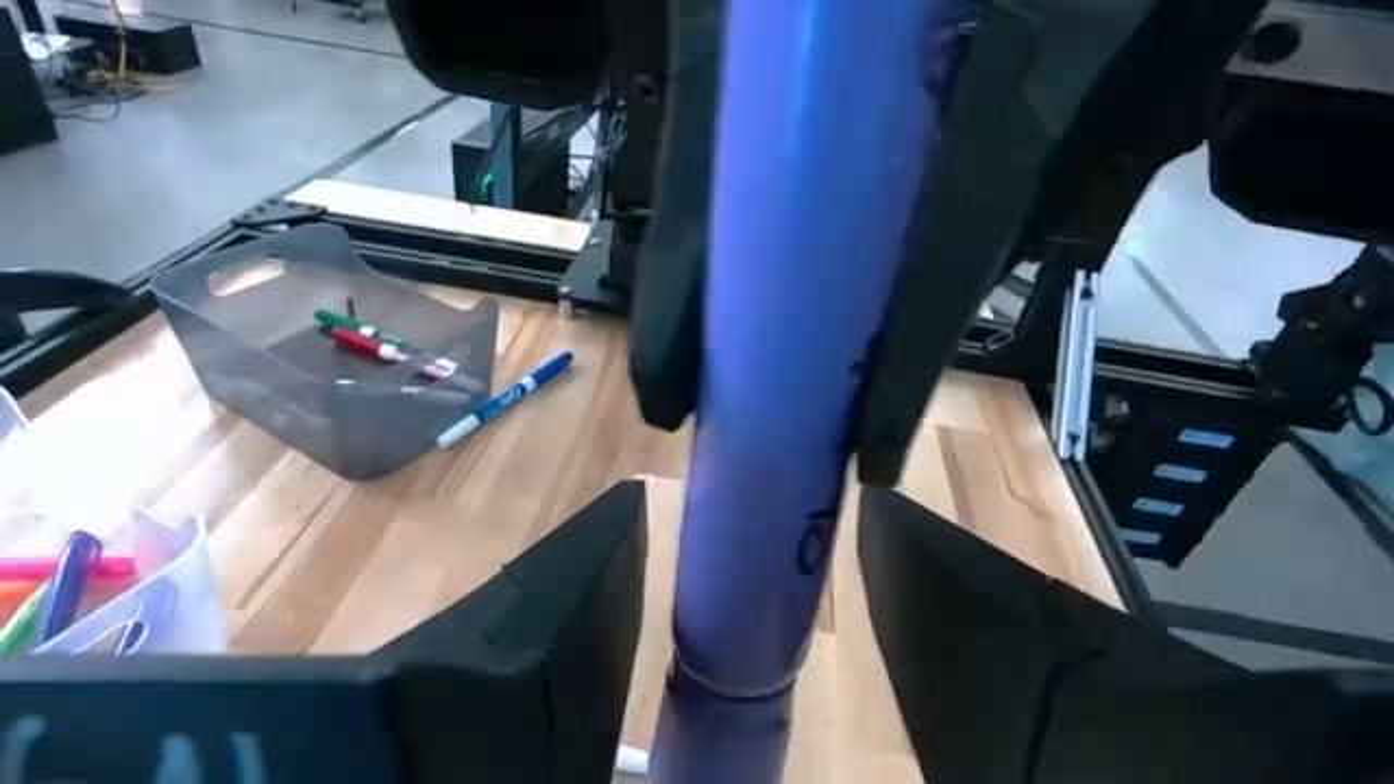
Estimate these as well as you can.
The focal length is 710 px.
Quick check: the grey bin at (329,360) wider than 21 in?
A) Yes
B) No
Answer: B
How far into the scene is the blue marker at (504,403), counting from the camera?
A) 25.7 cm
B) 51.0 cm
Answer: B
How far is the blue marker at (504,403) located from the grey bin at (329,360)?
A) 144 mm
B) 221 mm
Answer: A
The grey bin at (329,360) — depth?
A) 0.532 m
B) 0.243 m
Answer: A
